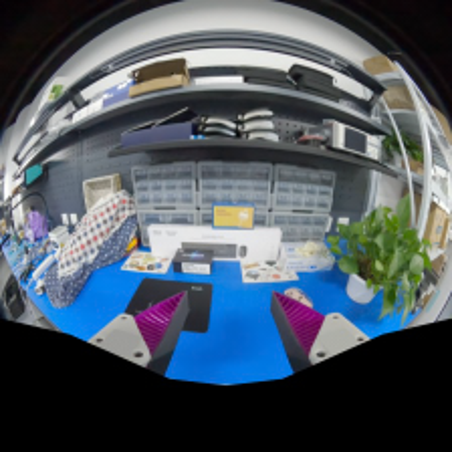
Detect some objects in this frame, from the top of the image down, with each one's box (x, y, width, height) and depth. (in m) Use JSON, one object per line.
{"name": "clear plastic drawer cabinet", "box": [131, 161, 65, 49], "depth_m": 0.675}
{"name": "clear plastic drawer cabinet", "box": [198, 161, 74, 49], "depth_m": 0.660}
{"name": "beige basket", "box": [83, 174, 38, 38], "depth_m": 0.828}
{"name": "checkered cloth", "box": [59, 190, 76, 88], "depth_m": 0.626}
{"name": "yellow box", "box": [212, 204, 42, 26], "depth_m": 0.646}
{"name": "small black box", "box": [174, 248, 40, 26], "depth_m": 0.622}
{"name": "sticker sheet", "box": [121, 252, 51, 22], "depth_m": 0.688}
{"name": "sticker sheet", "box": [240, 260, 59, 22], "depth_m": 0.655}
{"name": "black mouse pad", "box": [125, 278, 87, 55], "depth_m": 0.528}

